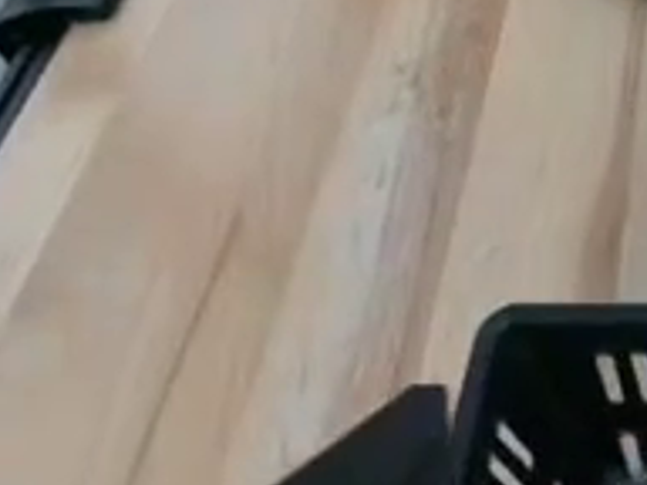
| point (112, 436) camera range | 0.294 m. |
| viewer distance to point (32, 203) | 0.373 m. |
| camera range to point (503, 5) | 0.340 m. |
